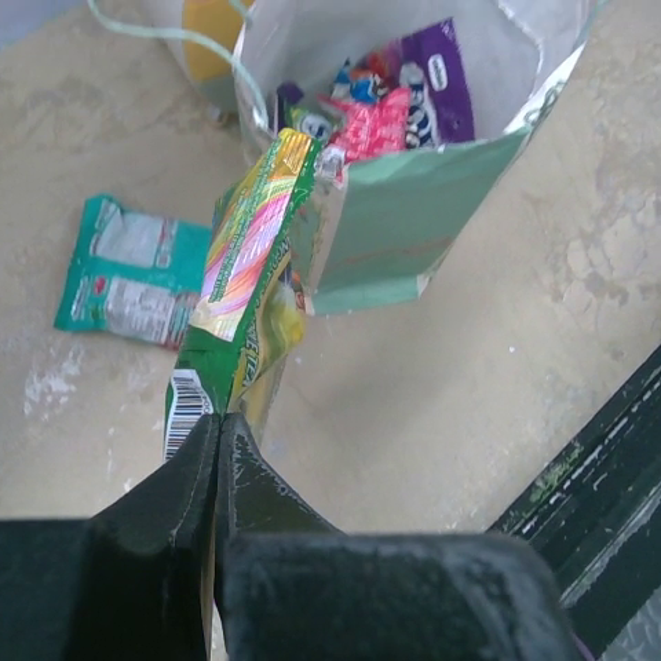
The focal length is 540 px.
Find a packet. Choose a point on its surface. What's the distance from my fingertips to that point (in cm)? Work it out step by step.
Where the fingertips would meet: at (222, 425), depth: about 14.8 cm
Packet: at (132, 281), depth: about 48.1 cm
Forward = object depth - fingertip depth = 48.1 - 14.8 = 33.3 cm
Right of the fingertips: about -9.9 cm
Down from the fingertips: about -7.3 cm
Straight-line distance = sqrt(forward^2 + right^2 + down^2) = sqrt(33.3^2 + (-9.9)^2 + (-7.3)^2) = 35.5 cm
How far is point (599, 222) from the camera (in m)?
0.569
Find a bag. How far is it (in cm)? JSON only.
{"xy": [375, 230], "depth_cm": 36.9}
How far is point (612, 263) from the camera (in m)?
0.556
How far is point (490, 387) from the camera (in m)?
0.512
